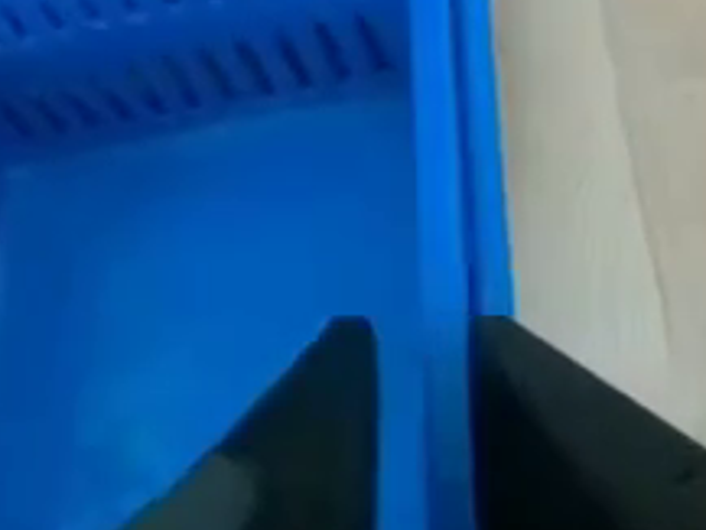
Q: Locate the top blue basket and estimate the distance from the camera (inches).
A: (37, 251), 7.7 inches
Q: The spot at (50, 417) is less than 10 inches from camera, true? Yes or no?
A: yes
